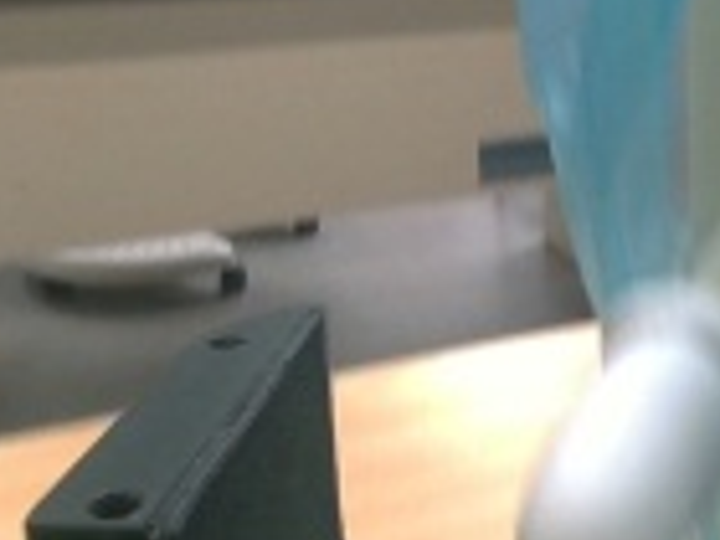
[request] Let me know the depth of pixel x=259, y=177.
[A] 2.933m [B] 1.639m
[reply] [B] 1.639m
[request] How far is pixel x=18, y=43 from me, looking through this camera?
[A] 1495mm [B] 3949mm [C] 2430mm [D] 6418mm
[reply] [A] 1495mm
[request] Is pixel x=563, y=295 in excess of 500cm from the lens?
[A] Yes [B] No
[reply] [B] No
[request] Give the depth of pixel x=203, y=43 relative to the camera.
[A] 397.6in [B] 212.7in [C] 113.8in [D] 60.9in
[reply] [D] 60.9in
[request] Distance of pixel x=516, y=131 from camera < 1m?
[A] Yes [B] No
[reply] [B] No
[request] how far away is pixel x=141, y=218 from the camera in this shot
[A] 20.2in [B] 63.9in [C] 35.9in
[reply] [B] 63.9in
